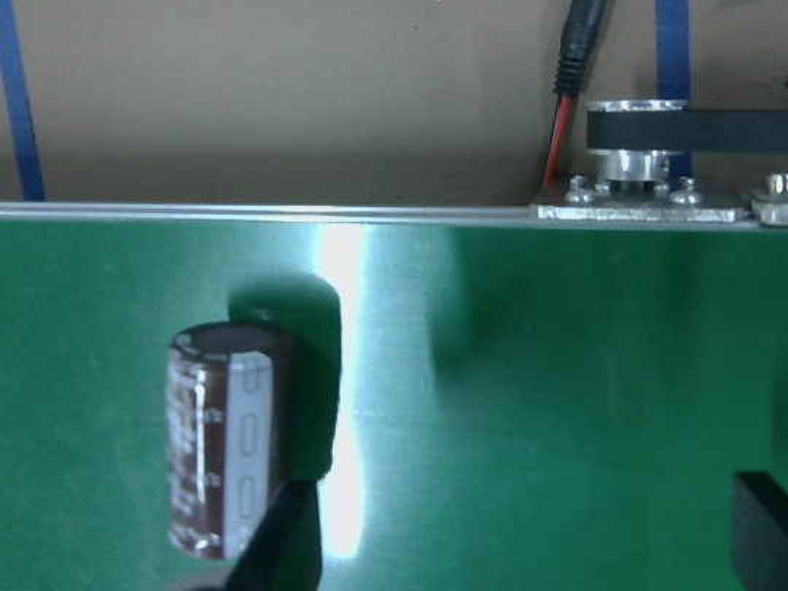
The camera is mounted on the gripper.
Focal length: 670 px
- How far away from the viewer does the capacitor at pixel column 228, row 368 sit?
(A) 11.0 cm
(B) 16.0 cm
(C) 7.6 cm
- (B)
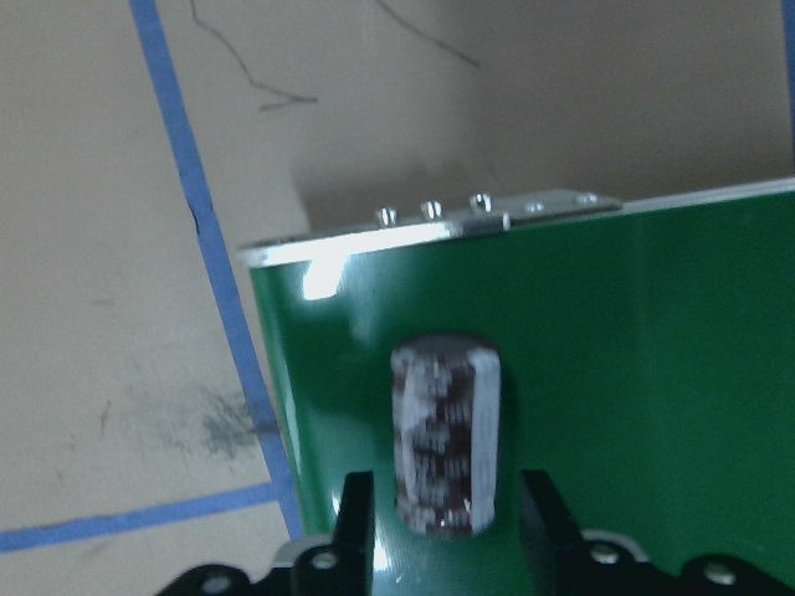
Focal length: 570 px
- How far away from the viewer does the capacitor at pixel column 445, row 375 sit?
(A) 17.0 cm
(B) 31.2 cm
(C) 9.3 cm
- (A)
